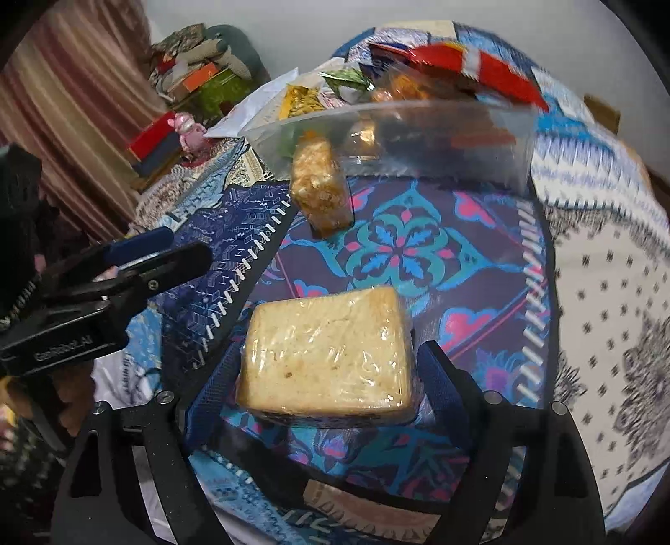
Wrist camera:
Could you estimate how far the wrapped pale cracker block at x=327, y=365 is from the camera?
0.099m.

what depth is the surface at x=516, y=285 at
0.121m.

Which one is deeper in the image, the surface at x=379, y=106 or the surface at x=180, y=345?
The surface at x=180, y=345.

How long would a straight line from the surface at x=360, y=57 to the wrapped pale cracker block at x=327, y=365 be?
0.590m.

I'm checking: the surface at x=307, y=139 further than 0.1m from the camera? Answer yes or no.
Yes.

